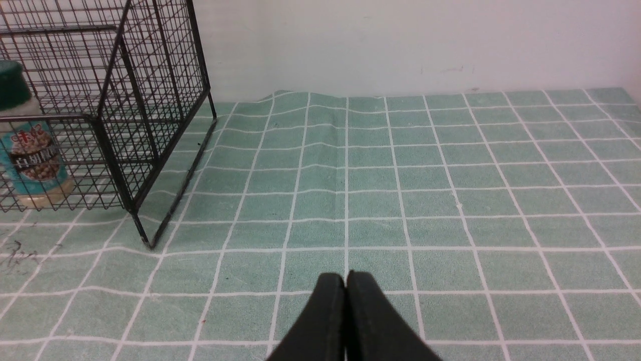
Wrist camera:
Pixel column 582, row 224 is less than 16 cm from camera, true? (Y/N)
N.
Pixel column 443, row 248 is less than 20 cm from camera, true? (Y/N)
N.
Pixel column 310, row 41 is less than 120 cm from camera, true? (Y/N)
Y.
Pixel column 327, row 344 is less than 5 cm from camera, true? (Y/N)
N.
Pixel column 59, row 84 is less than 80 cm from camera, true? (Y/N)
Y.
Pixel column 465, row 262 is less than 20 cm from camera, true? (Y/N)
N.
